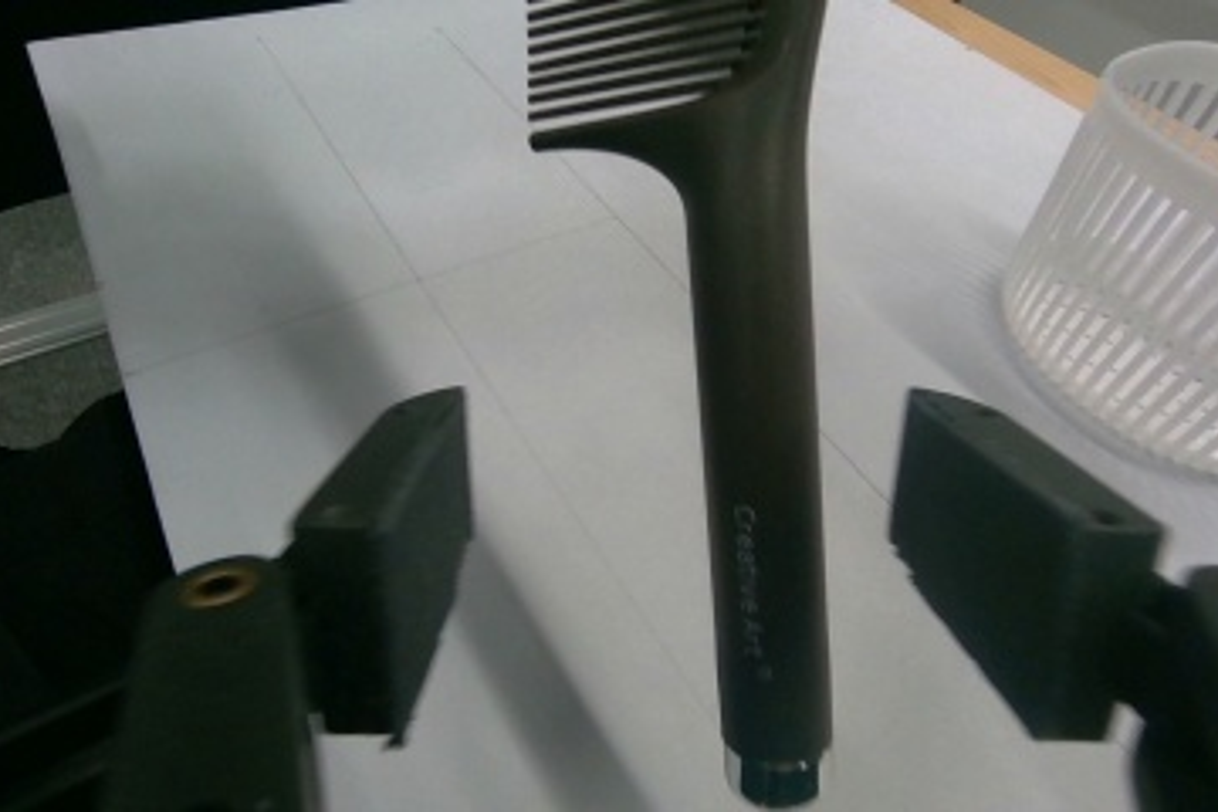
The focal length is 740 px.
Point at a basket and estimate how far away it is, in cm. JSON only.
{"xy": [1168, 279], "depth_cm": 22.6}
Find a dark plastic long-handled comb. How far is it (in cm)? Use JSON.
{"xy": [722, 99], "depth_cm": 10.2}
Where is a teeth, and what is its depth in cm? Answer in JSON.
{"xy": [664, 38], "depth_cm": 11.2}
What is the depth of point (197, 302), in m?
0.274
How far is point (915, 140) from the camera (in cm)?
39.3
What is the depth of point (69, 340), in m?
1.123
